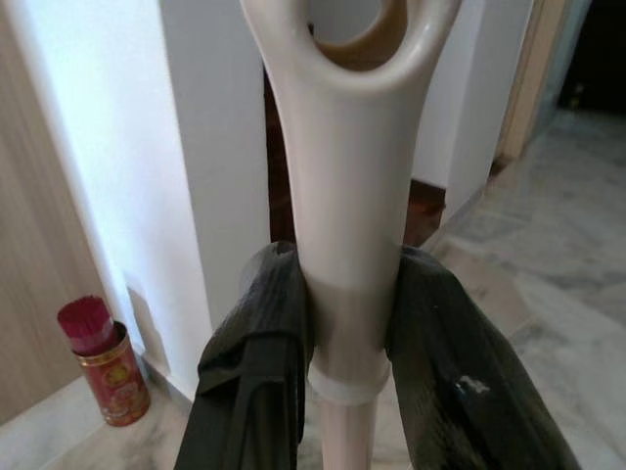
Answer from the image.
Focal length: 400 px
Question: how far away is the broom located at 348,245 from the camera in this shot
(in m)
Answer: 0.072 metres

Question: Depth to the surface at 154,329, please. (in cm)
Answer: 81.7 centimetres

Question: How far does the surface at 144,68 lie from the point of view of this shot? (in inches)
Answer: 18.8 inches

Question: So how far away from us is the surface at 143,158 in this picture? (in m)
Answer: 0.565 metres

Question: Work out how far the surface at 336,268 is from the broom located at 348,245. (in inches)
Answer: 0.2 inches

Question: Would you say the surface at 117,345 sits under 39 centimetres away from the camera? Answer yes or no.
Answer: no

